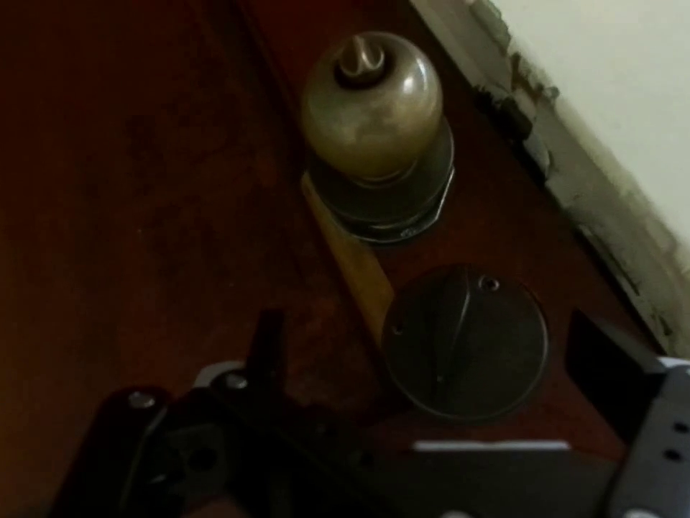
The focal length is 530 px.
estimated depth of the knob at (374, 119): 0.186 metres
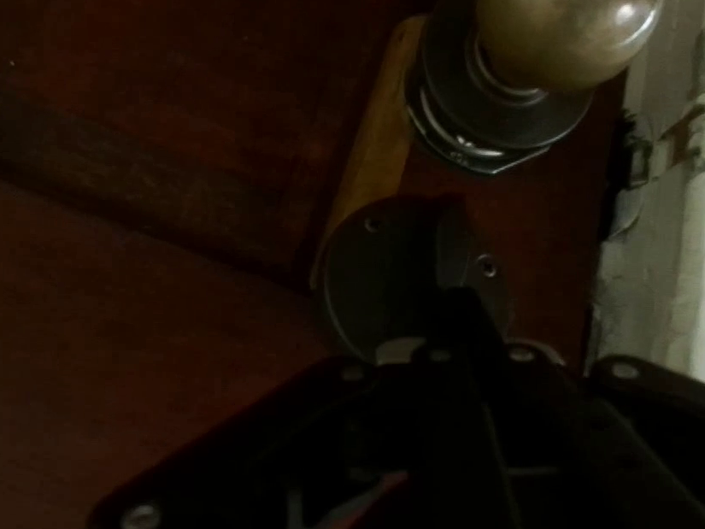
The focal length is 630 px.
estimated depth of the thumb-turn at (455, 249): 0.194 metres
